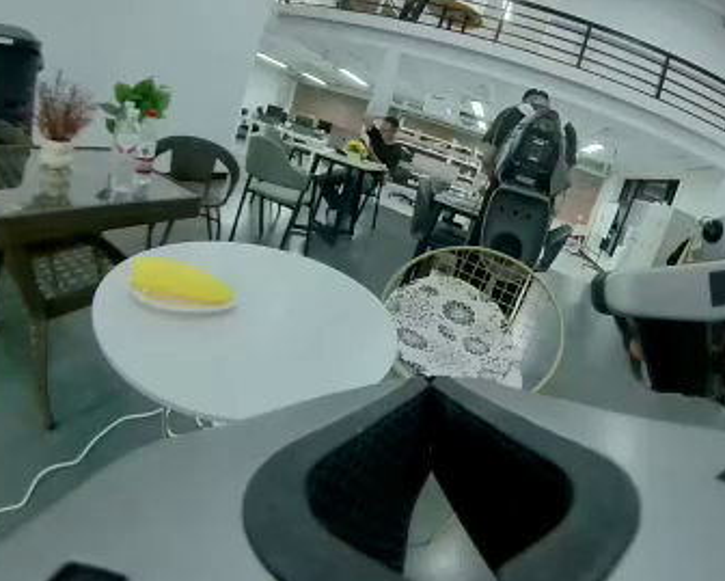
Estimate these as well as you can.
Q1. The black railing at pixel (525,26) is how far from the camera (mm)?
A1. It's 3222 millimetres away.

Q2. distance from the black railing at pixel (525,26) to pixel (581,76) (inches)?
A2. My estimate is 44.4 inches.

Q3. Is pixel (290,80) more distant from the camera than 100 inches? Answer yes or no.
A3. yes

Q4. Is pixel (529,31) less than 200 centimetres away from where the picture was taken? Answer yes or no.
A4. no

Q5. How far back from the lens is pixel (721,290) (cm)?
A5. 11.3 centimetres from the camera.

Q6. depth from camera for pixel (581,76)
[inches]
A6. Maybe 120.1 inches.

